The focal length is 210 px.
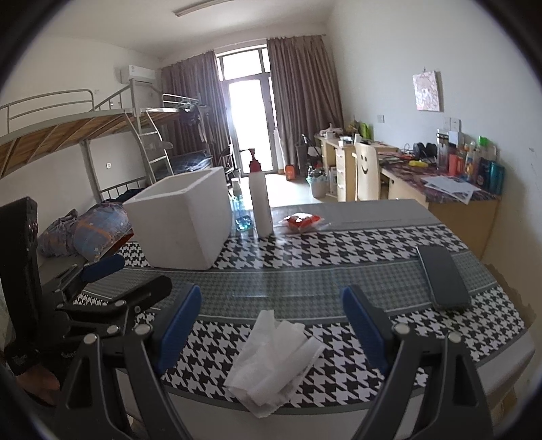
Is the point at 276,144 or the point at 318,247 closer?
the point at 318,247

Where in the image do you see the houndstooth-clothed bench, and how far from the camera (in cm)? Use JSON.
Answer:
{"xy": [339, 244], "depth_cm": 40.7}

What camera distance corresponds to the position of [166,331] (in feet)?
0.231

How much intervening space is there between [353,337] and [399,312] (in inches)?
3.15

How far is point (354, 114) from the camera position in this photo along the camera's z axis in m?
2.575

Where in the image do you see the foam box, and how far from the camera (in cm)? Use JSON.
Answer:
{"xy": [185, 217], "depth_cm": 32.8}

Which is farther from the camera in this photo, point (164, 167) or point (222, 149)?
point (222, 149)

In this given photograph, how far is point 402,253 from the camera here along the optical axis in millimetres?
346

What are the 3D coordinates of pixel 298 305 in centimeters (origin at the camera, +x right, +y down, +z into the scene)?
(3.9, 10.9, 28.6)

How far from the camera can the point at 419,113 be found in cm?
109.3

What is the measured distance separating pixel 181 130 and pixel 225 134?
945 millimetres

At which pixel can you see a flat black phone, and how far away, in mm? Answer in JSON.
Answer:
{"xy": [442, 276], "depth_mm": 252}

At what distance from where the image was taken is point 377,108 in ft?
5.838

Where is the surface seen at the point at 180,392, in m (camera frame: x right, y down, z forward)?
(-0.109, 0.193, 0.173)

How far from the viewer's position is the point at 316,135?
10.435 feet

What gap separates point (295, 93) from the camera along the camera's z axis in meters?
3.075

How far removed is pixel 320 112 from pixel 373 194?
2876 mm

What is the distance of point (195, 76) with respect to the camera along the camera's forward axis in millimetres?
2908

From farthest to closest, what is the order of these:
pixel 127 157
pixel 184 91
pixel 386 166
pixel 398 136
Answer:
pixel 184 91
pixel 127 157
pixel 398 136
pixel 386 166

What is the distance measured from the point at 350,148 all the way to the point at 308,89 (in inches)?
88.19
